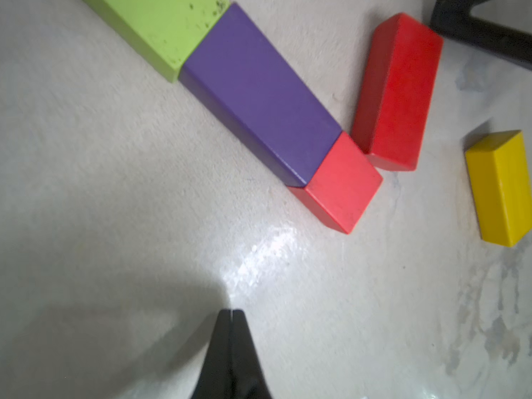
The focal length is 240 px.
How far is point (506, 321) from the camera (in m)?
0.174
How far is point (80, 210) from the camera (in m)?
0.082
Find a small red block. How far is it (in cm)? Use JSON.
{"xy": [336, 195], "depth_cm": 9.9}
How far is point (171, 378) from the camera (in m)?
0.095
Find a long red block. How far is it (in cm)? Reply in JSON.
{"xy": [400, 71], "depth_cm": 10.8}
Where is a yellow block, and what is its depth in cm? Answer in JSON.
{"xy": [495, 158], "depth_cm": 13.6}
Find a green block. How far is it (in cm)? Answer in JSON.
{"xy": [163, 14], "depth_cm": 7.4}
